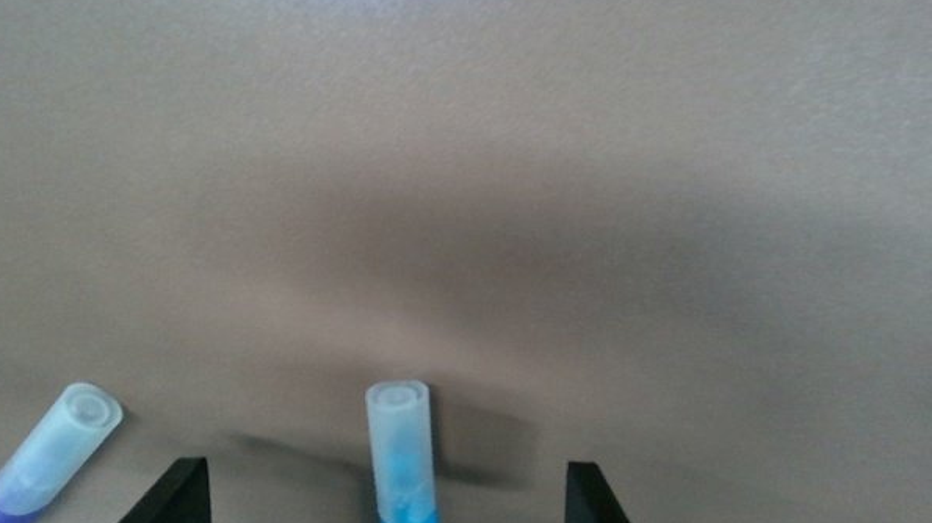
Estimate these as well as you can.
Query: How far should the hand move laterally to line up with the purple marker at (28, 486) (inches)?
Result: 3.7 left
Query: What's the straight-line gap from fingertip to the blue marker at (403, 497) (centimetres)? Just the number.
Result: 1.1
